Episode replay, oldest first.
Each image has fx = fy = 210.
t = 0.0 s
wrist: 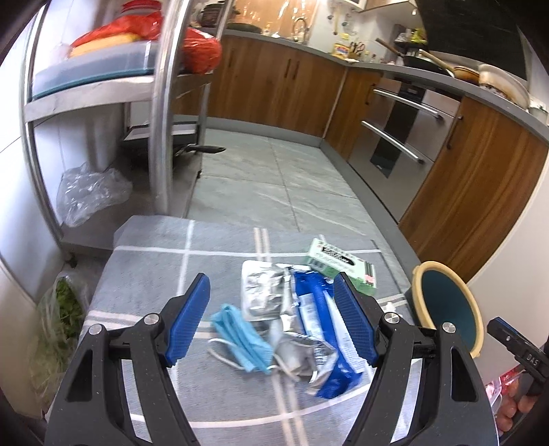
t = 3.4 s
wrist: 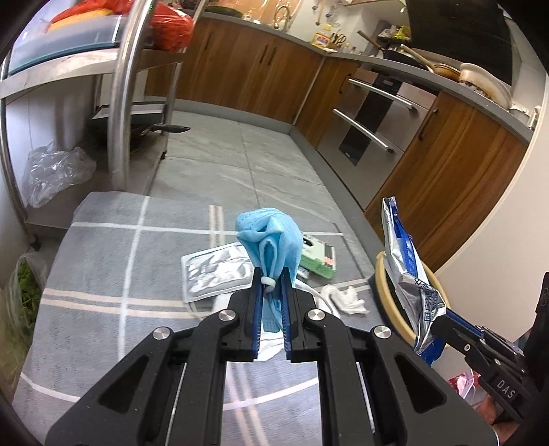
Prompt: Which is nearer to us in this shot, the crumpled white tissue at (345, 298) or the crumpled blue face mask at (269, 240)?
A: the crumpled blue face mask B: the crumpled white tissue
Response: A

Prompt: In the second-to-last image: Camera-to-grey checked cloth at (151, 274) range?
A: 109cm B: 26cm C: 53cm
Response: B

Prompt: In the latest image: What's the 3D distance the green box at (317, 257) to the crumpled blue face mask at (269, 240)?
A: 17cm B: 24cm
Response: B

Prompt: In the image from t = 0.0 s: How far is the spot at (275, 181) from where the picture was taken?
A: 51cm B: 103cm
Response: B

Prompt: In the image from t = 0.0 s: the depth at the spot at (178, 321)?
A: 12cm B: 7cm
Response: B

